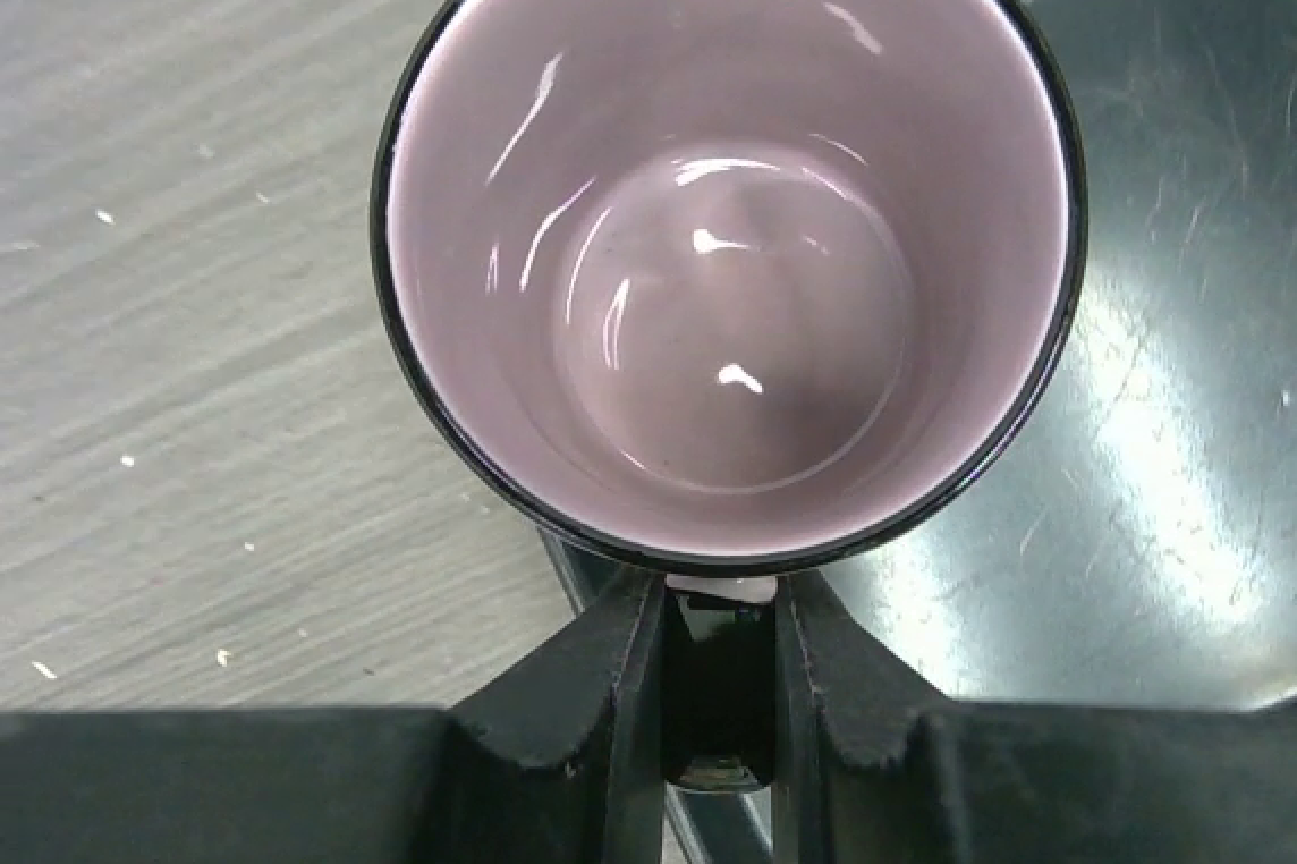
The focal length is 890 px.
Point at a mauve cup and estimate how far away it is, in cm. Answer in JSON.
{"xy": [728, 189], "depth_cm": 14.8}
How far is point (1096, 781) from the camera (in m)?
0.033
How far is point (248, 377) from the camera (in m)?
0.259
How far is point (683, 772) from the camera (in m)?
0.127
